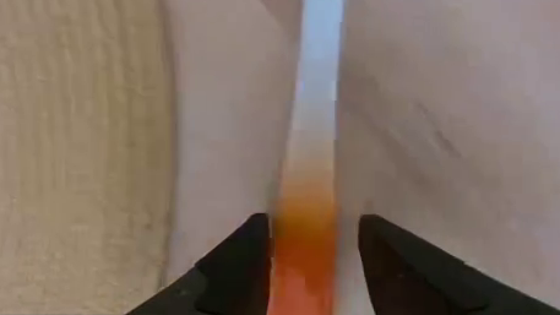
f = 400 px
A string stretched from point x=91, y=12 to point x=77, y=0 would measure 0.005 m.
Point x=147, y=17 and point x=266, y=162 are 0.051 m apart.
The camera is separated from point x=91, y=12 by 0.111 m.
